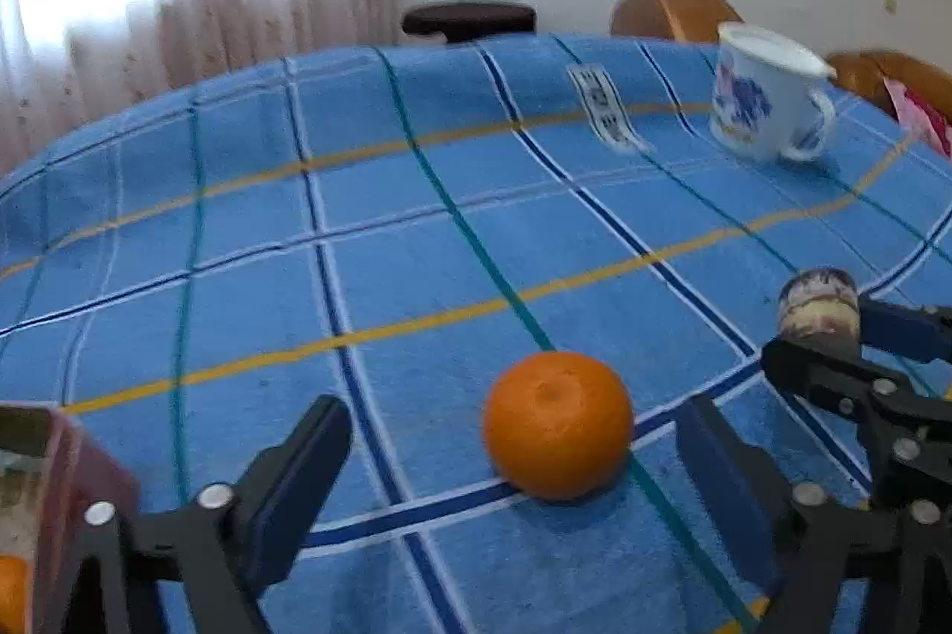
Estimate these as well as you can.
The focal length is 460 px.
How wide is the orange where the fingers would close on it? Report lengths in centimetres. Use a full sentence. To fit around the orange, the fingers should spread 4.5 centimetres.
